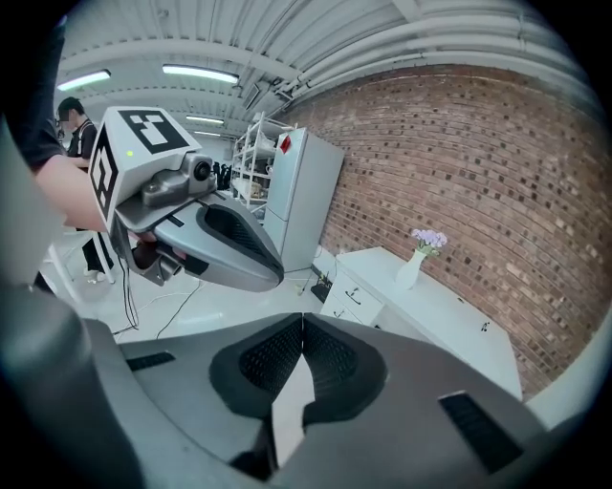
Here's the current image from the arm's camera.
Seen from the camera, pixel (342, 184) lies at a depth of 154.8 cm.
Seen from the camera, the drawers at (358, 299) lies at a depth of 76.9 cm.
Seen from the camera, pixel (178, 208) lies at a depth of 9.5 cm.
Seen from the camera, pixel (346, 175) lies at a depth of 149.3 cm.
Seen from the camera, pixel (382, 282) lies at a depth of 68.9 cm.
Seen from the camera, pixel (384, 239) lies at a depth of 119.9 cm.
